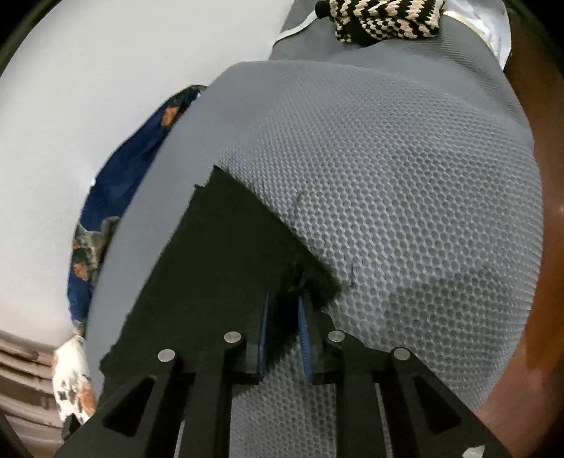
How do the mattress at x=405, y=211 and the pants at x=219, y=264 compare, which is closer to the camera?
mattress
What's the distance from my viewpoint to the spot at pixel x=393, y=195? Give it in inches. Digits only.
4.7
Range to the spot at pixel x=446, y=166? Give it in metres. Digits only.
0.103
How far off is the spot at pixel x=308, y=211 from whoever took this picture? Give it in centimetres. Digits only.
15.2
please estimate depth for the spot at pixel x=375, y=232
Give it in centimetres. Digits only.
12.1
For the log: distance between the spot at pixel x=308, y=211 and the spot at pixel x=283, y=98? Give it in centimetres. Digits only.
15.5
